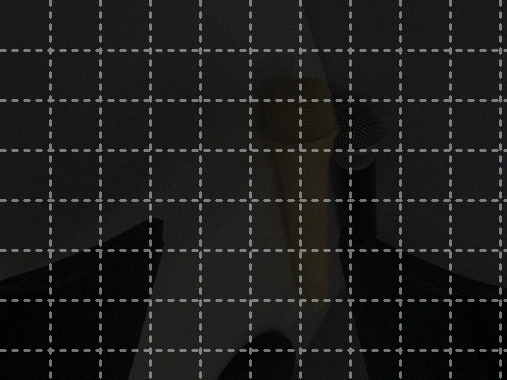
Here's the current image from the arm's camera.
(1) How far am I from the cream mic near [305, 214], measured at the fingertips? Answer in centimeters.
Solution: About 10.2 cm
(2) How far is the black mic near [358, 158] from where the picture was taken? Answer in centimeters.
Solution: About 25.4 cm
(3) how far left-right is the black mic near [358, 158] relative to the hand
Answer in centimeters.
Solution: Right: 8.8 cm
